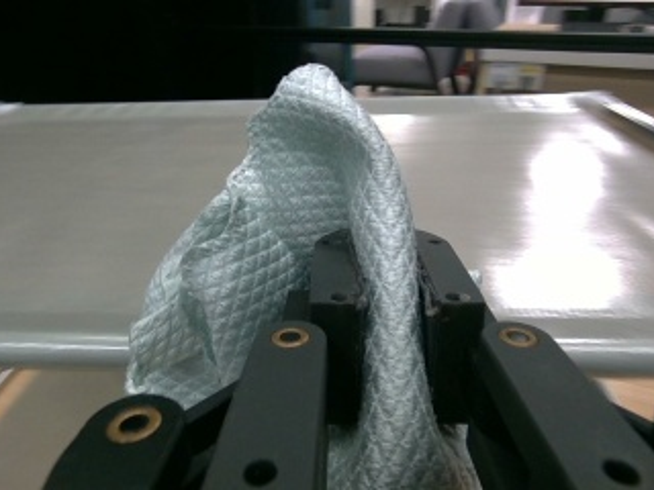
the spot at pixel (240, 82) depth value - 59 in.
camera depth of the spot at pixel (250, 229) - 4 in.
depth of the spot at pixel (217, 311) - 4 in.
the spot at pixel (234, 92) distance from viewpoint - 60 in.
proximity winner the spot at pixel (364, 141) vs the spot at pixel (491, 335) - The spot at pixel (491, 335).
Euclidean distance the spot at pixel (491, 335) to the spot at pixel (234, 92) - 63 in.
